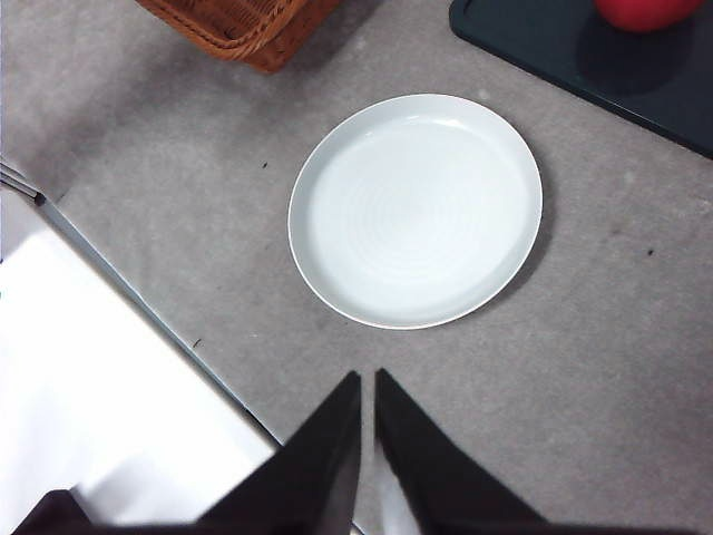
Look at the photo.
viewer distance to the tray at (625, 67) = 364 mm
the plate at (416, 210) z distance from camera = 375 mm
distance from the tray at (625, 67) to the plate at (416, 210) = 181 mm
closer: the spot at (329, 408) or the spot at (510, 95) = the spot at (329, 408)
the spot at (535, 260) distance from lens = 342 mm
